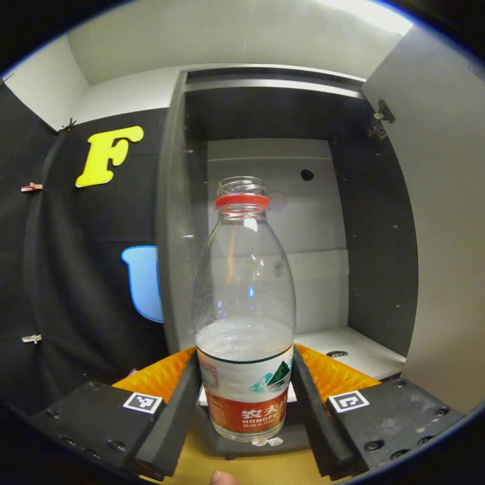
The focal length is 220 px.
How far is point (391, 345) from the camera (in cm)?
30.3
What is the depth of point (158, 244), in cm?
22.6
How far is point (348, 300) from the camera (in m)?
0.518
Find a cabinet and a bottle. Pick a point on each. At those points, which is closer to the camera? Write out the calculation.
Cabinet: pixel (286, 222), depth ≈ 53.5 cm
Bottle: pixel (244, 316), depth ≈ 9.7 cm
Comparison: 9.7 < 53.5
Answer: bottle
